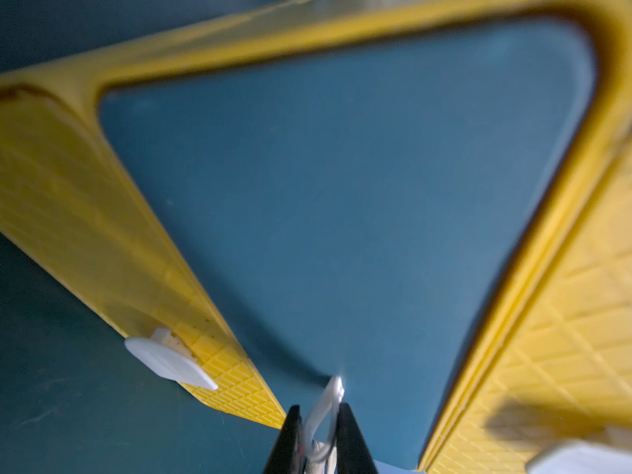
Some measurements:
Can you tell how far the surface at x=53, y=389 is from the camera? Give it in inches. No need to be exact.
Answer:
The surface at x=53, y=389 has a depth from the camera of 4 in.
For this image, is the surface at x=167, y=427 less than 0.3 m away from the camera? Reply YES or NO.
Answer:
YES.
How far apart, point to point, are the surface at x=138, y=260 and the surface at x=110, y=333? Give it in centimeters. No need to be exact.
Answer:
distance from the surface at x=138, y=260 to the surface at x=110, y=333 is roughly 7 cm
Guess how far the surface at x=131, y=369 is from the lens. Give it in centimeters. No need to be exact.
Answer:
The surface at x=131, y=369 lies at roughly 14 cm from the camera.
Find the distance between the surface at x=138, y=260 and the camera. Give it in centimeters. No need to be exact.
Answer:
The distance from the camera to the surface at x=138, y=260 is 9 cm.
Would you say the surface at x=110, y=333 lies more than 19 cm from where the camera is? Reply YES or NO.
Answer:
NO.
